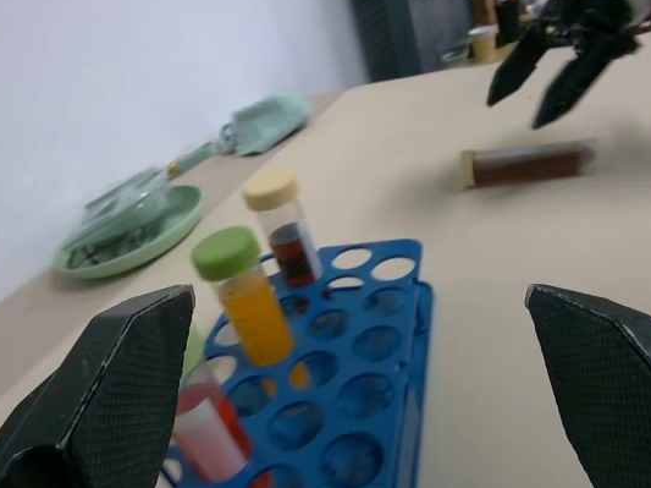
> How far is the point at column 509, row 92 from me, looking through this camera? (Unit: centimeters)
43.3 cm
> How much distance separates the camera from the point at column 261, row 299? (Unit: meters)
0.248 m
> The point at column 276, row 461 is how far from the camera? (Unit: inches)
8.0 in
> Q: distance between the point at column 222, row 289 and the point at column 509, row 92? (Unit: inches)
13.0 in
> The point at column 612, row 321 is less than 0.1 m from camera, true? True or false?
true
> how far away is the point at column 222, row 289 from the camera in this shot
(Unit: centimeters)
23.5 cm
